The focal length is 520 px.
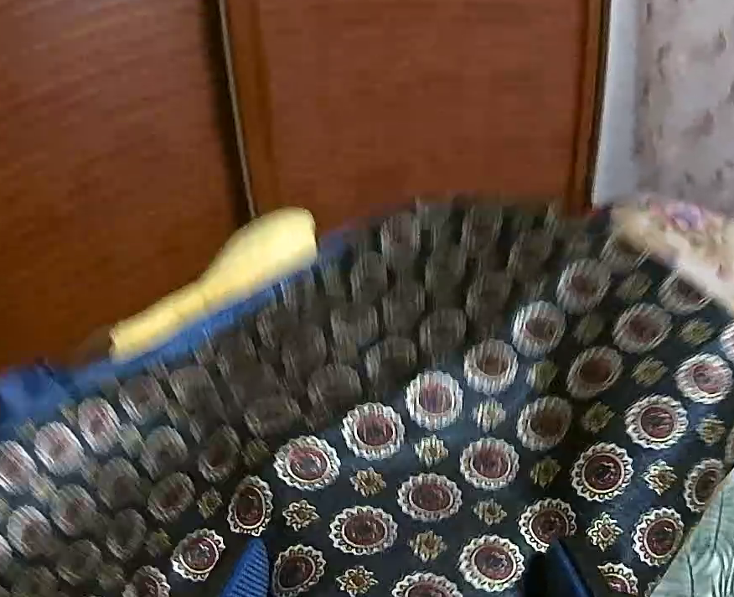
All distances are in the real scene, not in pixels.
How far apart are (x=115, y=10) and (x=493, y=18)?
765 mm

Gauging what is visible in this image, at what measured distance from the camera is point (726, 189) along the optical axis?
147.2 cm

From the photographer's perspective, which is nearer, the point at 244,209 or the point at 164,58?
the point at 164,58

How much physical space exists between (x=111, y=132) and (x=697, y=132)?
67.48 inches

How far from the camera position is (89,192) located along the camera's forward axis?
708mm

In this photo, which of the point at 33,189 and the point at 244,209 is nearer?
the point at 33,189

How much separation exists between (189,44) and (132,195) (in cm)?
25.0

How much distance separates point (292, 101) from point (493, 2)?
529 mm

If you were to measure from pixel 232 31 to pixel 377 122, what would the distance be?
0.34 m

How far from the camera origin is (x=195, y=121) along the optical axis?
0.77 metres

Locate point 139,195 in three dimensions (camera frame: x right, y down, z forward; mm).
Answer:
(-355, -175, 764)

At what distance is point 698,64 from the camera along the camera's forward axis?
138.2 centimetres

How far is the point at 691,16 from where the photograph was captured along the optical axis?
1.32 m

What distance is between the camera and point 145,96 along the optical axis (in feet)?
2.31

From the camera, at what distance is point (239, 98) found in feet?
2.56

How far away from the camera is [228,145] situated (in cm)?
82.6

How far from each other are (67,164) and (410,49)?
2.084 feet

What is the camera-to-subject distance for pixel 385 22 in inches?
34.55

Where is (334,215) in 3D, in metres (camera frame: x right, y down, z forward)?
(-0.061, -0.158, 0.987)

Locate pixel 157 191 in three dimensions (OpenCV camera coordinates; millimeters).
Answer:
(-329, -182, 780)
